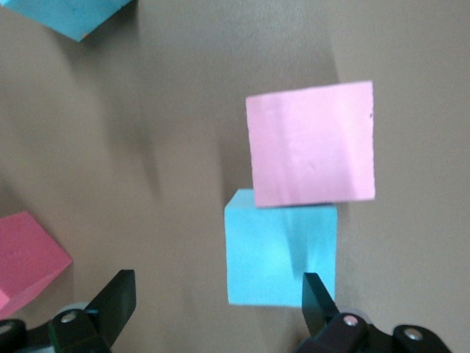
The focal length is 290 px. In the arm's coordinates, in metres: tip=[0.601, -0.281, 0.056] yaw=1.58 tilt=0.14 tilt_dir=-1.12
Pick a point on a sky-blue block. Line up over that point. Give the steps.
Sky-blue block: pixel (280, 254)
Going straight down, the gripper lands at: (233, 247)
Error right in the image ~ 0.035 m
Error up in the image ~ 0.021 m (measured in the arm's xy plane; from this camera angle, the point appears below the landing spot)
Image right, in the arm's axes = (cos(yaw), sin(yaw)) = (cos(1.58), sin(1.58)) = (-0.009, 1.000)
Image up, in the arm's axes = (-sin(yaw), cos(yaw)) = (-1.000, -0.009)
Move = error right * image right + error up * image up = 0.035 * (-0.009, 1.000) + 0.021 * (-1.000, -0.009) = (-0.021, 0.035) m
New position = tip + move = (0.601, -0.281) + (-0.021, 0.035) = (0.580, -0.246) m
Length of the move = sqrt((-0.021)**2 + 0.035**2) = 0.041 m
Lined up before the move (within 0.02 m)? 0.041 >= 0.02, so no
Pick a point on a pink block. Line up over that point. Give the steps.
Pink block: pixel (310, 143)
Going straight down, the gripper lands at: (233, 247)
Error right in the image ~ 0.050 m
Error up in the image ~ 0.082 m
Image right, in the arm's axes = (cos(yaw), sin(yaw)) = (cos(1.58), sin(1.58)) = (-0.009, 1.000)
Image up, in the arm's axes = (-sin(yaw), cos(yaw)) = (-1.000, -0.009)
Move = error right * image right + error up * image up = 0.050 * (-0.009, 1.000) + 0.082 * (-1.000, -0.009) = (-0.082, 0.049) m
New position = tip + move = (0.601, -0.281) + (-0.082, 0.049) = (0.519, -0.232) m
Length of the move = sqrt((-0.082)**2 + 0.049**2) = 0.096 m
Lined up before the move (within 0.02 m)? 0.096 >= 0.02, so no
